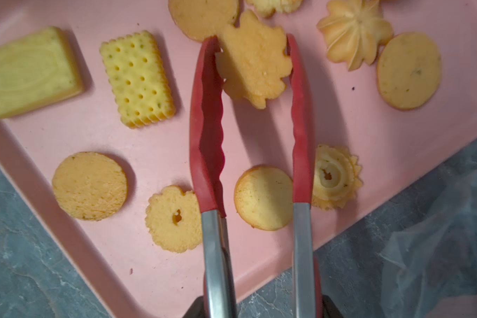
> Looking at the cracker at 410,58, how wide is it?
about 42 mm
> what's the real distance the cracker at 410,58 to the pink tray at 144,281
about 221 mm
